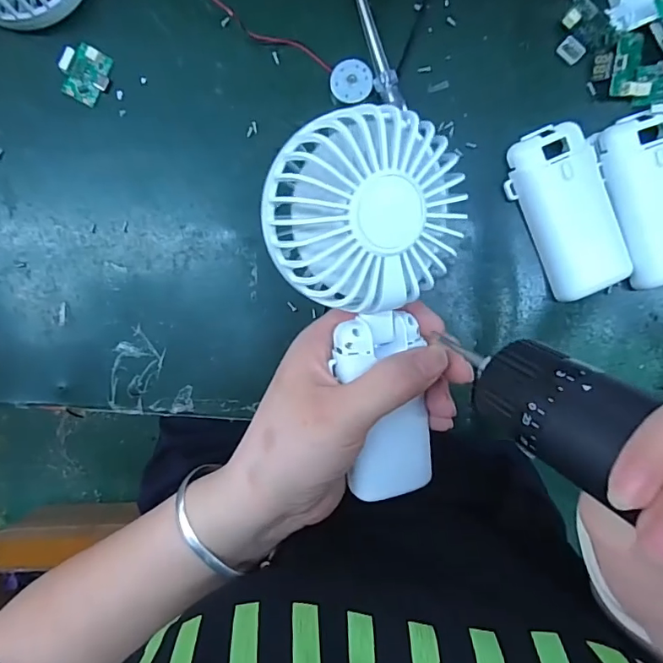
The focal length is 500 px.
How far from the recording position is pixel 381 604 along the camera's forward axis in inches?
8.63

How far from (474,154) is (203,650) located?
0.29m

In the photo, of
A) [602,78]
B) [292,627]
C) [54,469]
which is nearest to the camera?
[292,627]

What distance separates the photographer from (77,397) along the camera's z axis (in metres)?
0.30

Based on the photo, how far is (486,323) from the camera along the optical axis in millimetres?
307

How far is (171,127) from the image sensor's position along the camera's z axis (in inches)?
11.88

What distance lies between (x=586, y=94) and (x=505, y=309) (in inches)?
5.00

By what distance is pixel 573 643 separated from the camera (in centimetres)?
20.7

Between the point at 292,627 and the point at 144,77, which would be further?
the point at 144,77

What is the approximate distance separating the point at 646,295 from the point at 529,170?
10.4 cm

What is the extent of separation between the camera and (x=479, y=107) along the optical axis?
0.989ft

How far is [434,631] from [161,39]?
348 millimetres

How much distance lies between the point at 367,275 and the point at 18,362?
0.24 metres

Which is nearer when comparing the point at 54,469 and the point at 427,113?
the point at 427,113

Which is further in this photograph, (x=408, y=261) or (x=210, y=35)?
(x=210, y=35)

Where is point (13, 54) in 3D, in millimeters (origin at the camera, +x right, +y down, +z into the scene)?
(-192, -166, 294)

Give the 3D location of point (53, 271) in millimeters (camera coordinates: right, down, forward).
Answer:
(-175, -37, 302)

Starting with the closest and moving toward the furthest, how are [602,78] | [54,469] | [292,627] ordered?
[292,627], [602,78], [54,469]

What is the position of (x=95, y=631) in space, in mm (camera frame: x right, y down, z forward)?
(-119, 151, 234)

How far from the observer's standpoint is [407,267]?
0.719 feet

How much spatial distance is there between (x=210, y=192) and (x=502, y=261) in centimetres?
17.9

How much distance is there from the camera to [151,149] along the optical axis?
301 millimetres

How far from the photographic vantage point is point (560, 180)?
11.22 inches
